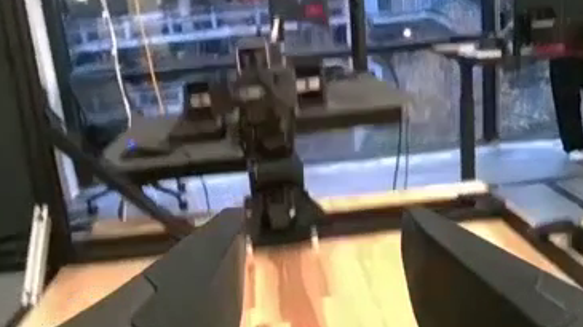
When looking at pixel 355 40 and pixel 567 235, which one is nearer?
pixel 567 235

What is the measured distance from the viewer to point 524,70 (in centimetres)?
366.0

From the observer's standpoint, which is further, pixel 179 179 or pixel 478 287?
pixel 179 179

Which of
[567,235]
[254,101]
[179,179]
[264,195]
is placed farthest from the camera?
[179,179]

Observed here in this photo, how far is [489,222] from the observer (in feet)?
2.888

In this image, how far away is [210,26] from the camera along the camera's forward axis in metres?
3.556

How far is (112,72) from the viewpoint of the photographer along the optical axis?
142.05 inches

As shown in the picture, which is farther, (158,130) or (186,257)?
(158,130)

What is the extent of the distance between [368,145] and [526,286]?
3640mm

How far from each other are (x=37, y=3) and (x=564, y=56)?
3.189m

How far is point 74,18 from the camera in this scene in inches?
138.18

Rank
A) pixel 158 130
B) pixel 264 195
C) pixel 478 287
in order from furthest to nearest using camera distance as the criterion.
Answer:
pixel 158 130
pixel 264 195
pixel 478 287

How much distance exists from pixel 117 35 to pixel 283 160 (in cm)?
310.2

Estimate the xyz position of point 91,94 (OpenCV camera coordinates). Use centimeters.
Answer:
(-141.9, -49.0, 362.8)

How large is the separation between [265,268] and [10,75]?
48.7 cm

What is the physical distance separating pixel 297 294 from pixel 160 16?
125.91 inches

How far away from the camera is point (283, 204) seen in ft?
2.849

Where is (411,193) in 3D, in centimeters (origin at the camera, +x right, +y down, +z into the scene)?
(22.9, 5.7, 100.4)

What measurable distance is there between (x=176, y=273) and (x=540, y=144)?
4308 mm

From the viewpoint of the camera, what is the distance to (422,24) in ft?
11.817

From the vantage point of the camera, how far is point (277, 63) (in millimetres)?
700

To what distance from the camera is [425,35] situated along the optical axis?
142.44 inches

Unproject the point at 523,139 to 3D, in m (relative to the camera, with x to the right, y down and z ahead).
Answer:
(1.691, -0.179, 3.809)
